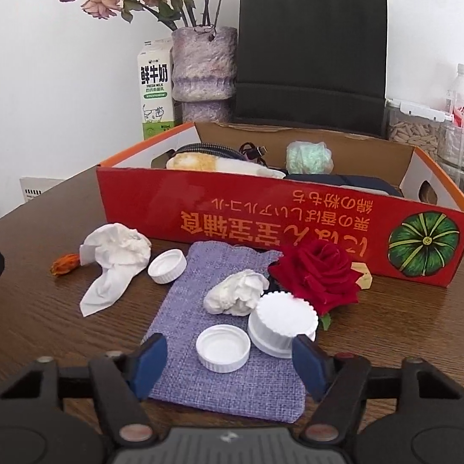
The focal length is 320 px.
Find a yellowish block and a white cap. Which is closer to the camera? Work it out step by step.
Yellowish block: pixel (365, 281), depth ≈ 22.1 cm
White cap: pixel (223, 346), depth ≈ 17.2 cm
Comparison: 17.2 < 22.1
Closer: white cap
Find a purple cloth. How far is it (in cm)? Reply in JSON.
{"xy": [266, 388], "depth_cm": 15.6}
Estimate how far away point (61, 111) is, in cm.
80.4
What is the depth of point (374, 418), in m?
0.13
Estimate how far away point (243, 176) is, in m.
0.23
